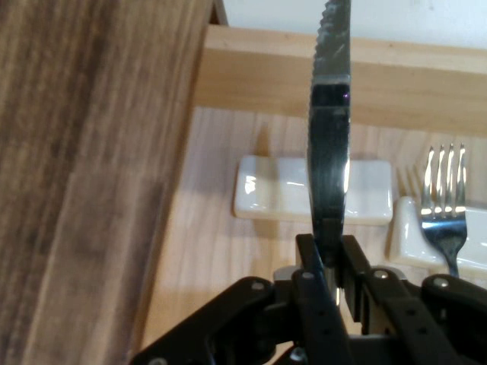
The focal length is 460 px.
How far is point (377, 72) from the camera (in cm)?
26.9
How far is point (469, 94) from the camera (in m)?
0.28
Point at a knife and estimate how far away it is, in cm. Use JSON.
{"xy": [329, 144], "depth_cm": 14.5}
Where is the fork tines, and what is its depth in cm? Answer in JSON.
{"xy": [445, 189], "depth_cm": 29.8}
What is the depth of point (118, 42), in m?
0.25
